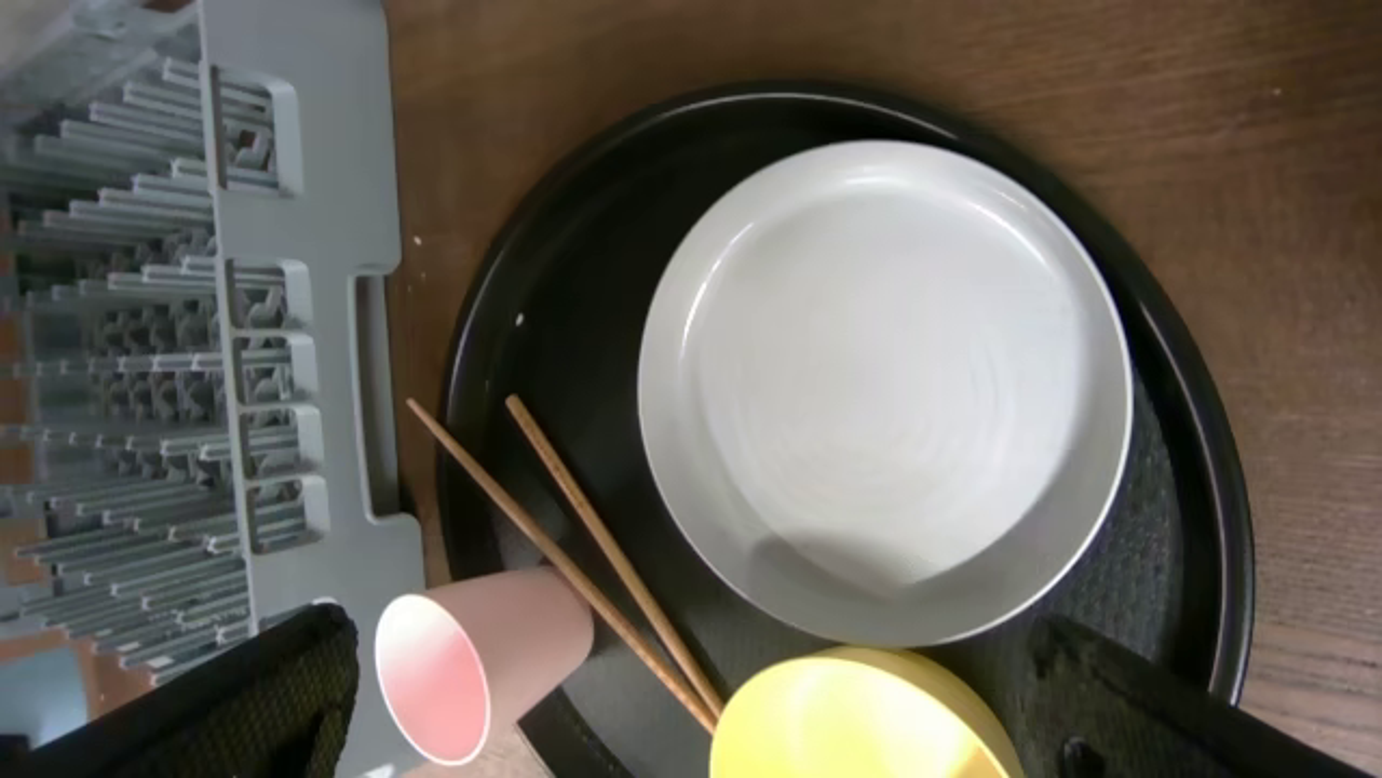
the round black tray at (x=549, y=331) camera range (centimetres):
36.6
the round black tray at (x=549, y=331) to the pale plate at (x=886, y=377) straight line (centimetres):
17.8
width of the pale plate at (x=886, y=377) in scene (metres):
0.184
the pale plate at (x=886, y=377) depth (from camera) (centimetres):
27.0
